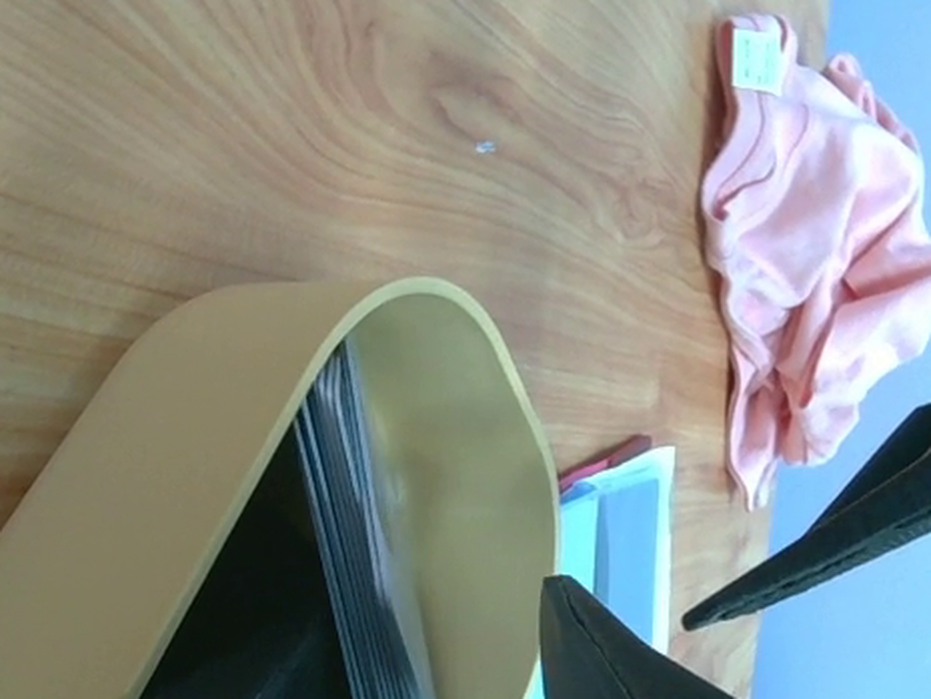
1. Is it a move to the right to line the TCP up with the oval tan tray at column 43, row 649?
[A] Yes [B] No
B
